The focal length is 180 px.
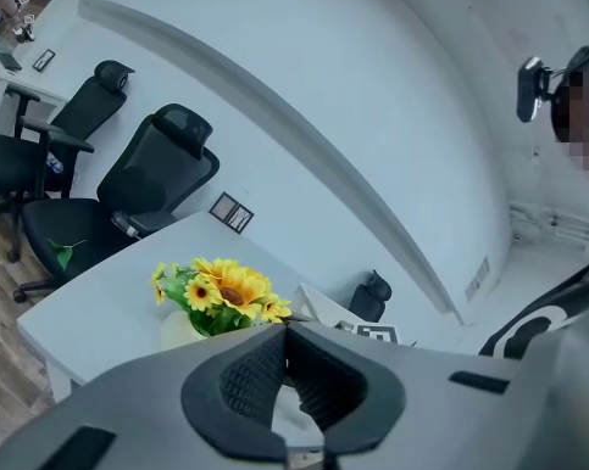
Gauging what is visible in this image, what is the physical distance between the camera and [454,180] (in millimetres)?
1260

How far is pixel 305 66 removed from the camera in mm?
795

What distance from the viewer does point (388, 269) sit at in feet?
4.75

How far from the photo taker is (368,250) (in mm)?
1341

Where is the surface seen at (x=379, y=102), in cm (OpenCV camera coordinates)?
(52.9, -81.1, 94.3)

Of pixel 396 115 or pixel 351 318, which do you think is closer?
pixel 351 318

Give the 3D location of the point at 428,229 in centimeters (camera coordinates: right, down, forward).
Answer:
(106.0, -4.6, 129.0)

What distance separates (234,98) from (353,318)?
49.18 inches

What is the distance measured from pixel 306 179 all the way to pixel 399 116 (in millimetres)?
754

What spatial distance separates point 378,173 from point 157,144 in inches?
48.98

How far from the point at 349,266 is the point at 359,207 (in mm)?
434

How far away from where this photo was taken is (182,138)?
743 mm

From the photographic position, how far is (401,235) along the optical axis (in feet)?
4.43

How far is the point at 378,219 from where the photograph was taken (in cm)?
129.3

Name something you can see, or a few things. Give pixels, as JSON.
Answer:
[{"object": "flowers", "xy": [222, 290]}]

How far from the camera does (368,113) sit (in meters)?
0.94

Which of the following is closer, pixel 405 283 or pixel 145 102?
pixel 145 102

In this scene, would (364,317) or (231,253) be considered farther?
(364,317)
